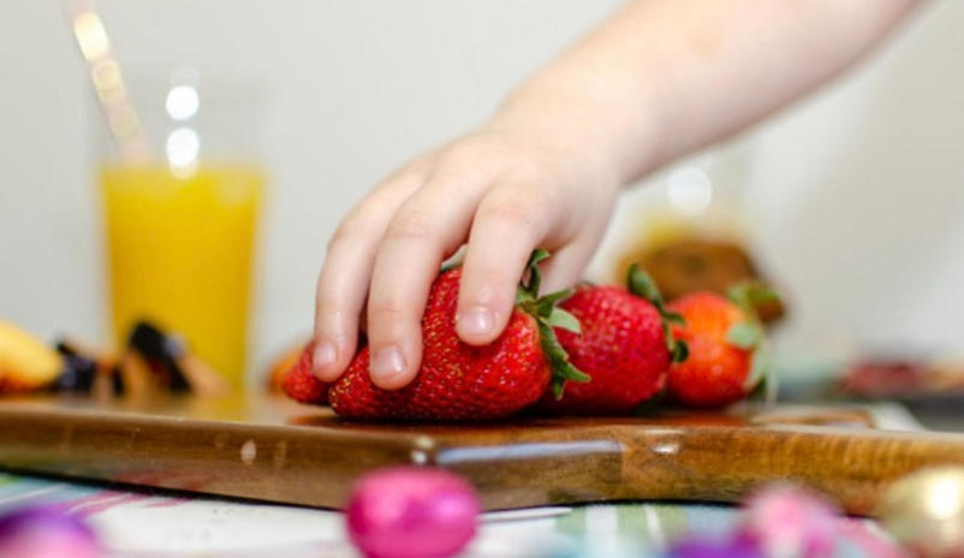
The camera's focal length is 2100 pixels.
The strawberry at pixel (470, 366) — how wide is it in reality?
A. 33 mm B. 19 mm
Answer: A. 33 mm
The glass of orange juice at pixel (185, 215) — how wide is it in reality?
A. 63 mm B. 100 mm C. 39 mm
Answer: A. 63 mm
depth check: the strawberry at pixel (470, 366) vs the glass of orange juice at pixel (185, 215), which is farther
A. the strawberry B. the glass of orange juice
Answer: B. the glass of orange juice
What distance is the green strawberry leaves at pixel (549, 322) from the camera at?
A. 4493 mm B. 2114 mm C. 995 mm D. 468 mm
Answer: D. 468 mm
